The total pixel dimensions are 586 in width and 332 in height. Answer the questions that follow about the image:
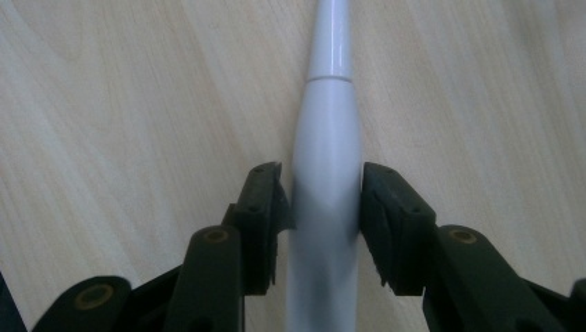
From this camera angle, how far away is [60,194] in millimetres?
121

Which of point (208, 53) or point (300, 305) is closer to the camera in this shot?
point (300, 305)

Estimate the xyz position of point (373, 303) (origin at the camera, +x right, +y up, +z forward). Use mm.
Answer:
(33, -56, 121)

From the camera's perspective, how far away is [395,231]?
76 mm

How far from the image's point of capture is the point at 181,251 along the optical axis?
0.397 feet

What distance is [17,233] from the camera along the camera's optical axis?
0.12m

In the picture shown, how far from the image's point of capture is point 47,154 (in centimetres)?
12.0

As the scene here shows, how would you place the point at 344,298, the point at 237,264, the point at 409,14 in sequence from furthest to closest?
the point at 409,14
the point at 344,298
the point at 237,264

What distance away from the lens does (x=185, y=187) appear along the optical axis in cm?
12.0

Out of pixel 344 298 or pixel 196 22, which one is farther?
pixel 196 22

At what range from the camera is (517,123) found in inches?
4.62

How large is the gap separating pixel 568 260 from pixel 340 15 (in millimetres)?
130

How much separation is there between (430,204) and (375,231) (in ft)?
0.15

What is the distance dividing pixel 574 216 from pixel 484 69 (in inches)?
2.69

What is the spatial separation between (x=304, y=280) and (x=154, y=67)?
0.322 feet

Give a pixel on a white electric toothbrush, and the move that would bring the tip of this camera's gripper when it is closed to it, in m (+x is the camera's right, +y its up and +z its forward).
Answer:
[325, 158], offset (0.001, 0.009, -0.027)

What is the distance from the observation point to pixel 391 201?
7.9cm

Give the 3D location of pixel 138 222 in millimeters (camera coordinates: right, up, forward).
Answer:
(-62, -23, 121)
